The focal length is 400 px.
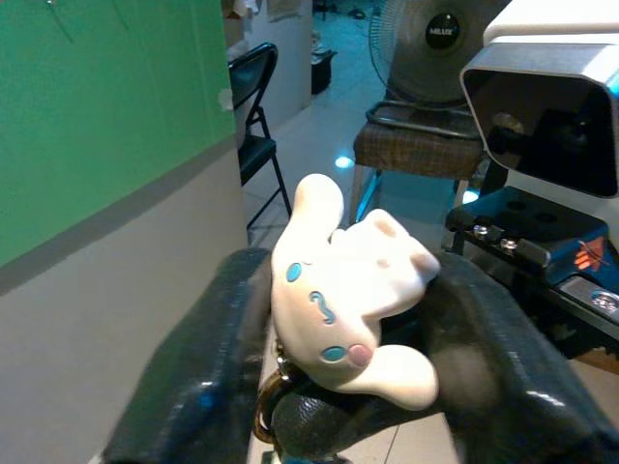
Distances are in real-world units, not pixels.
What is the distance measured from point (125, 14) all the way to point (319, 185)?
592 millimetres

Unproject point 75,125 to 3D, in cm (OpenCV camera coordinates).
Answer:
(-32.4, -15.1, 53.3)

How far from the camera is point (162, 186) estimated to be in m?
0.728

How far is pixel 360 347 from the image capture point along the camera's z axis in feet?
0.263

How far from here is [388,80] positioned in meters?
1.234

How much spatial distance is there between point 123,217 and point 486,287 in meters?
0.690

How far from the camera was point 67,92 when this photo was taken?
0.509m

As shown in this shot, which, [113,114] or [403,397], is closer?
[403,397]

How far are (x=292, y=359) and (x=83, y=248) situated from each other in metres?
0.642

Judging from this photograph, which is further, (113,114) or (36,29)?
(113,114)

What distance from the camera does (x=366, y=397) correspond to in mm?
98

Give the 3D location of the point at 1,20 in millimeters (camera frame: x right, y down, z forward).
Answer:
(-339, -235, 426)

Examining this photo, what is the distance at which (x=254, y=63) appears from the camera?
0.995m

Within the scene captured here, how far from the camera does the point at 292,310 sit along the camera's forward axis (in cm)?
8.1

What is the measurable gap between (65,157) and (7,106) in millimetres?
92

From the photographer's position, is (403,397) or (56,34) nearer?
(403,397)

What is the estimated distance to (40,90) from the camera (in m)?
0.479

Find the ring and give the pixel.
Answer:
(262, 415)
